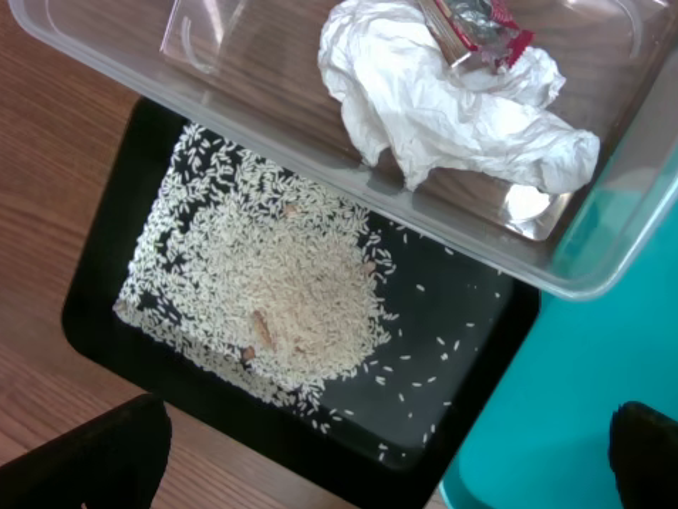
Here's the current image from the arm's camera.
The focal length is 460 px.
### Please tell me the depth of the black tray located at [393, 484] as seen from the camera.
Roughly 12.6 in from the viewpoint.

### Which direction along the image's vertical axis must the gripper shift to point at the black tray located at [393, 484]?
The gripper should go down.

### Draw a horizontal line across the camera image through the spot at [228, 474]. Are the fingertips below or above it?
In the camera image, the fingertips are above the spot at [228, 474].

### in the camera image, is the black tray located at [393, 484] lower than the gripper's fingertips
Yes.

